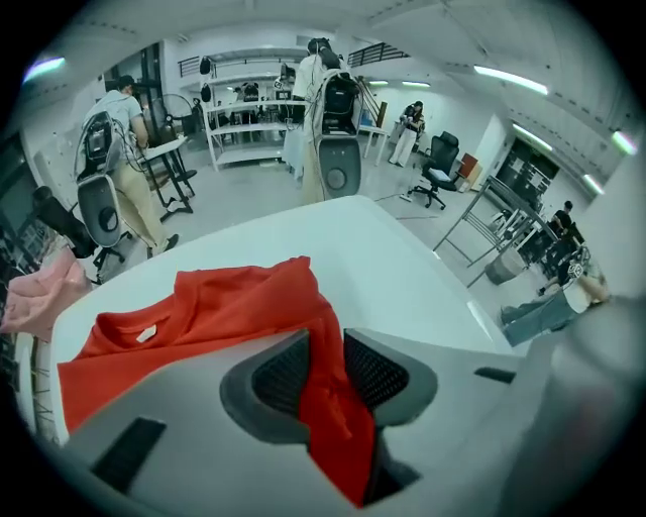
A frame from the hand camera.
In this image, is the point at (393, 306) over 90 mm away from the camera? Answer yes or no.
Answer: Yes.
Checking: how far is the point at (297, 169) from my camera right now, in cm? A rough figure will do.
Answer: Close to 163 cm.
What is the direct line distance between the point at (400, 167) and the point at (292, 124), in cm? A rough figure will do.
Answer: It comes to 257 cm.
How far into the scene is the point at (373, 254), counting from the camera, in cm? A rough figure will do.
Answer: 23 cm, roughly.
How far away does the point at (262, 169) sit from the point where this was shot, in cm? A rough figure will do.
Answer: 213 cm from the camera.
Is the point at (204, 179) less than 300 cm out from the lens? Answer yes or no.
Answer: Yes.
